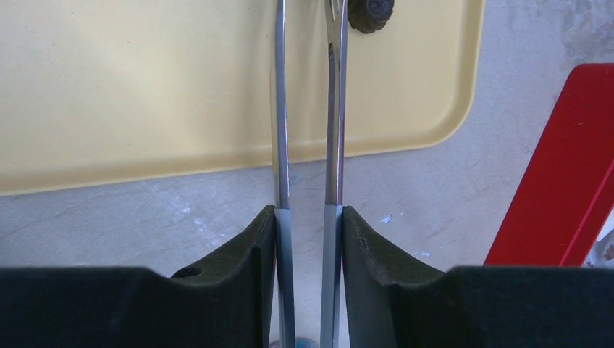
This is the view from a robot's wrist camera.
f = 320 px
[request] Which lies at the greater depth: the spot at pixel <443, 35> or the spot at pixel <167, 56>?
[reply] the spot at pixel <443, 35>
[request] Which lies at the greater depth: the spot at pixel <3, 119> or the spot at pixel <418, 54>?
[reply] the spot at pixel <418, 54>
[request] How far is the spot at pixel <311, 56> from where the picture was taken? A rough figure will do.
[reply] about 19 cm
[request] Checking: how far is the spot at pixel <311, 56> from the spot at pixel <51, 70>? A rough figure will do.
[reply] about 14 cm
